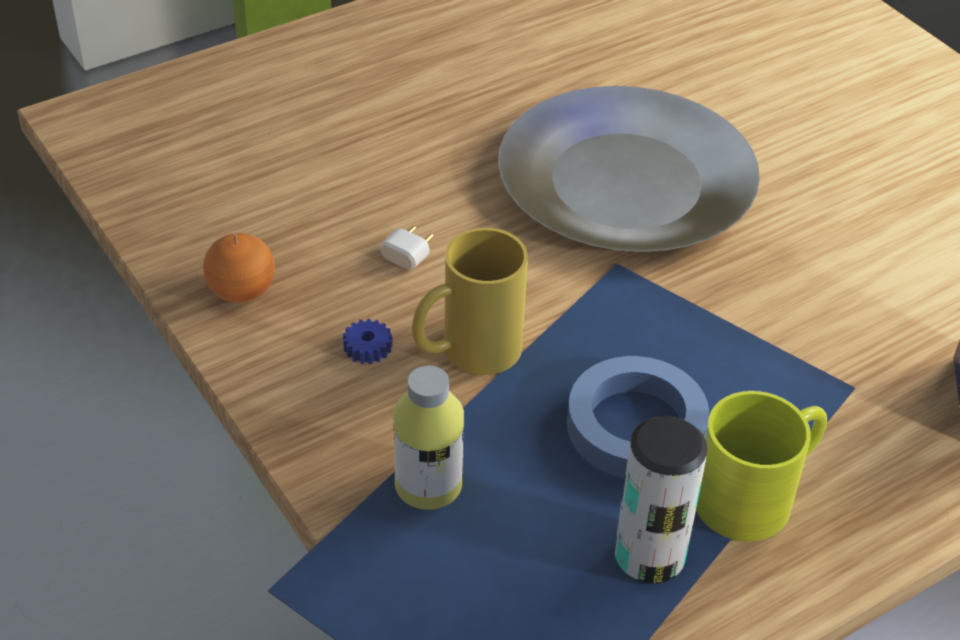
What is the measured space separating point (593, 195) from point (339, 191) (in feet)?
0.789

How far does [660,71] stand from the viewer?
1.574m

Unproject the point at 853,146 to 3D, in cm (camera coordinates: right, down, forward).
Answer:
(37.1, -17.2, 149.2)

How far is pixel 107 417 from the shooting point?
2.165 m

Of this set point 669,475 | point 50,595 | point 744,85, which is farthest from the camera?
point 50,595

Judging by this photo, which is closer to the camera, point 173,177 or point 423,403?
point 423,403

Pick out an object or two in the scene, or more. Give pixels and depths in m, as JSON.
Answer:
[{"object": "plate", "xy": [629, 168], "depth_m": 1.453}, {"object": "plug", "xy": [405, 248], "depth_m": 1.337}]

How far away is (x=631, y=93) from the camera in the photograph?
4.954ft

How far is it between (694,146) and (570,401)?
380mm

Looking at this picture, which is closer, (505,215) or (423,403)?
(423,403)

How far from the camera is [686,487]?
1.034m

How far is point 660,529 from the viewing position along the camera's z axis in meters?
1.062

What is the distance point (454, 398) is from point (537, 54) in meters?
0.590

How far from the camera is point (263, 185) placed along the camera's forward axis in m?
1.428

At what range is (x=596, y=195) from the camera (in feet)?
4.668

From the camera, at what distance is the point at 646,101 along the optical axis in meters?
1.506

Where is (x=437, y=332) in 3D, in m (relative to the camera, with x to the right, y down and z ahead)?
(-0.037, 0.011, 1.295)

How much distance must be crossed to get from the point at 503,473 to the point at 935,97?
0.681 meters
